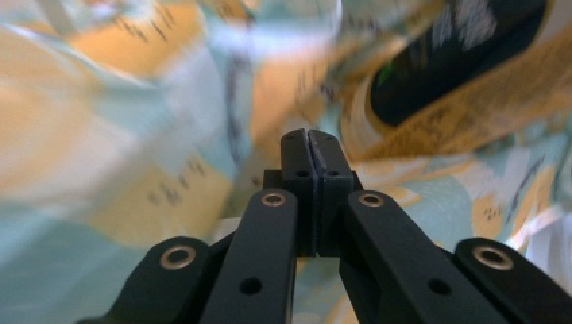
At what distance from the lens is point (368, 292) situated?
0.067 metres

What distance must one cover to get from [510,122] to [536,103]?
1.0cm

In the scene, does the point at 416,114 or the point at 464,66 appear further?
the point at 416,114

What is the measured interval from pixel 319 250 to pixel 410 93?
64mm

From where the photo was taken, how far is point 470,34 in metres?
0.082

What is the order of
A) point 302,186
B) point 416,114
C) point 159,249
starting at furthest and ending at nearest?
point 416,114 > point 302,186 > point 159,249

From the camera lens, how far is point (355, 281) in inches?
2.93

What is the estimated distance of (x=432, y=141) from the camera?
4.32 inches

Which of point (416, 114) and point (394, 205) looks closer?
point (394, 205)

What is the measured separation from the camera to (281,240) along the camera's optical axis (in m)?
0.062

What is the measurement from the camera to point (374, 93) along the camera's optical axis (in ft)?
0.407

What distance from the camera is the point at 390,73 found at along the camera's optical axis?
0.377 feet

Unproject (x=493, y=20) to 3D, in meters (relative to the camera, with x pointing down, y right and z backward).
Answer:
(-0.037, 0.054, -0.076)

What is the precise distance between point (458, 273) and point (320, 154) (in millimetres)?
54

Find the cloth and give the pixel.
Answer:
(135,135)

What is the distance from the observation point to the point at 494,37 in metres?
0.076

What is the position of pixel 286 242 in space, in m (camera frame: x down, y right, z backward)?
(0.017, 0.000, -0.061)
